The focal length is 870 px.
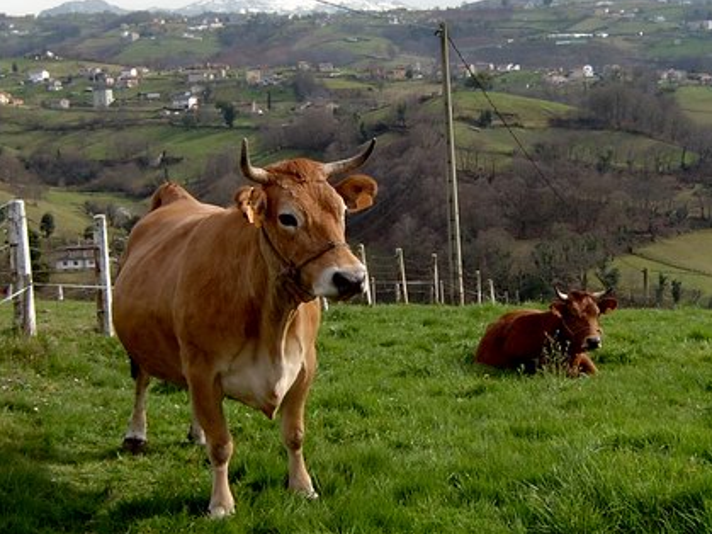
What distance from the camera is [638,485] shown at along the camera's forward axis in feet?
18.2

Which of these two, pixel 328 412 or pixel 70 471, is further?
pixel 328 412

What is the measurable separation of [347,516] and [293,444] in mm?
807

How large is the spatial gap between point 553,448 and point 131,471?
3402 millimetres

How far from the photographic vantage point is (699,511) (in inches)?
206

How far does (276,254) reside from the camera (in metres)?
5.79

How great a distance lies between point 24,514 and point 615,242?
248ft

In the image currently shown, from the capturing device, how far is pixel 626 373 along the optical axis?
10.9 meters

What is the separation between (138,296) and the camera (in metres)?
7.33

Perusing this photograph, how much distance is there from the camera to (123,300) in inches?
300

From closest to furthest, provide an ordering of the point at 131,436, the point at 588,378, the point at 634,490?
the point at 634,490, the point at 131,436, the point at 588,378

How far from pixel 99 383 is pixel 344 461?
4622 millimetres

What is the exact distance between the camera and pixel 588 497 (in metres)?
5.59

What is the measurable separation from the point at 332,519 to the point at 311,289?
1.59 meters

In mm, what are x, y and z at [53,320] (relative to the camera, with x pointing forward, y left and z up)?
(17580, 5970, -1043)

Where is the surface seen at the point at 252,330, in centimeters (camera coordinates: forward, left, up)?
(613, 72, -44)

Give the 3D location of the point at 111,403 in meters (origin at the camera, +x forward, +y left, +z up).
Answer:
(9.56, 2.62, -1.46)

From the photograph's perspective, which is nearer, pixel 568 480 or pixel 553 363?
pixel 568 480

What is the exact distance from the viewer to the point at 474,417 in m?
8.69

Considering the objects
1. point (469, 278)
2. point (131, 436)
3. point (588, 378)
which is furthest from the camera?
point (469, 278)

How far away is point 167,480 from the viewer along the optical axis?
22.8 ft

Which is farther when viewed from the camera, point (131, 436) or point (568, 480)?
point (131, 436)

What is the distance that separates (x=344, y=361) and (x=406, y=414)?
11.1ft
